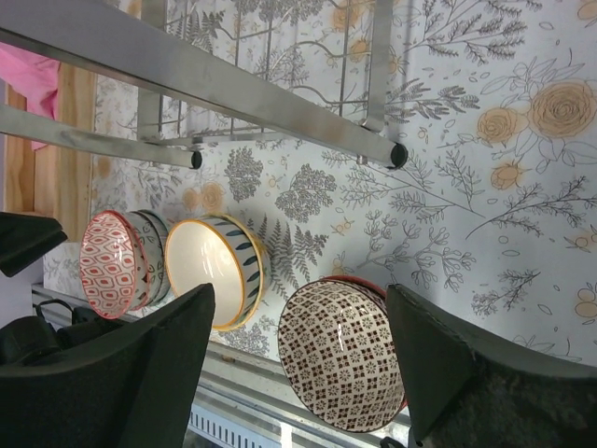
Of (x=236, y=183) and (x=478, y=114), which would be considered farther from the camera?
(x=236, y=183)

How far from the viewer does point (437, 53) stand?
29.9 cm

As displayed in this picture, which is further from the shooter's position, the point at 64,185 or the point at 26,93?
the point at 26,93

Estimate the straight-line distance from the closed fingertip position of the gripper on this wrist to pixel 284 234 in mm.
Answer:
245

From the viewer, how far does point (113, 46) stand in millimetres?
113

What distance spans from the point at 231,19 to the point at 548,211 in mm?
386

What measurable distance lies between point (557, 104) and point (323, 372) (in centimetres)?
27.7

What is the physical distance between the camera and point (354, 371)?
32.0 centimetres

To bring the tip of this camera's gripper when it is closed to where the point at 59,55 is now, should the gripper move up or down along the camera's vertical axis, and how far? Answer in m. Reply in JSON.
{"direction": "up", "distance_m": 0.069}

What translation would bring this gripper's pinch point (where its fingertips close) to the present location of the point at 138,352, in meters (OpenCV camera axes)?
(-0.030, 0.005, -0.082)

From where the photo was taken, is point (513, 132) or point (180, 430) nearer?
point (180, 430)

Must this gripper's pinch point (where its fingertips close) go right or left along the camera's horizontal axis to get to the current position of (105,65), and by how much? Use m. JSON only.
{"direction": "left", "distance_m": 0.061}

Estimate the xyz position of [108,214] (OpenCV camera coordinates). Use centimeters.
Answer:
(-21.4, -1.6, 40.1)

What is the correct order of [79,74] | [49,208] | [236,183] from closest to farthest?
[236,183] → [79,74] → [49,208]

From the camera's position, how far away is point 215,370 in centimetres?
11.3

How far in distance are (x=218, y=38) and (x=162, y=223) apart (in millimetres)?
232

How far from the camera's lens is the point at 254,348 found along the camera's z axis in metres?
0.42

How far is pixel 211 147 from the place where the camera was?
45.3 cm

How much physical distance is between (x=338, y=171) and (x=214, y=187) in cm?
17.4

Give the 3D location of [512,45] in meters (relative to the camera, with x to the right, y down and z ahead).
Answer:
(0.157, -0.136, 0.269)

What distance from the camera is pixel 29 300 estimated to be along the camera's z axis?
77.8 centimetres

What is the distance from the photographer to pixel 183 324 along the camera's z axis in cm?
9.0

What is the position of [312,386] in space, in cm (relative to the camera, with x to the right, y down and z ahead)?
(0.9, 13.5, 30.9)

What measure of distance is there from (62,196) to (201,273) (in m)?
0.35

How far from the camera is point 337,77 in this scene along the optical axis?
351 millimetres

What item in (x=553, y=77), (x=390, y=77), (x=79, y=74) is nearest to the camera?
(x=553, y=77)

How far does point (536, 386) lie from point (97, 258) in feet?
1.61
